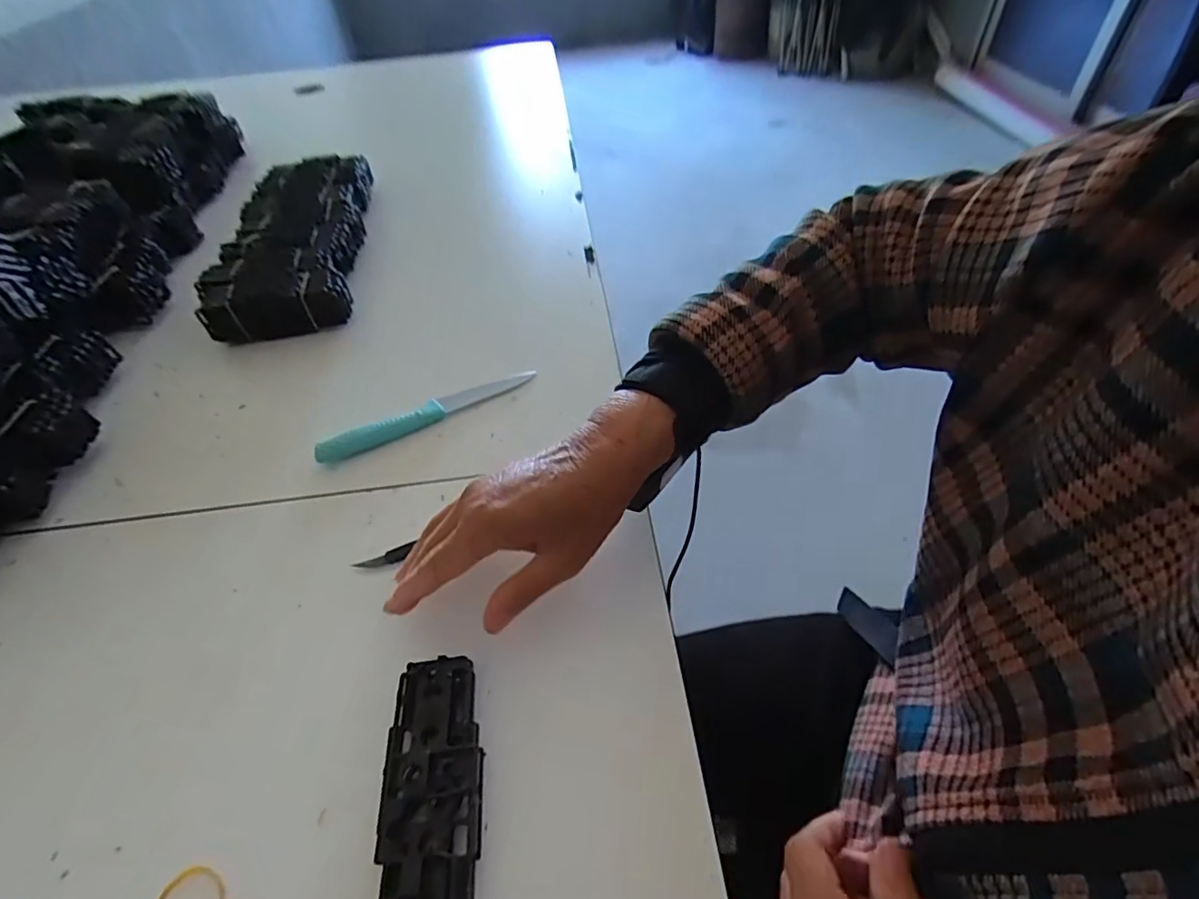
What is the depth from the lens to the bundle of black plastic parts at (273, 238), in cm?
64.0
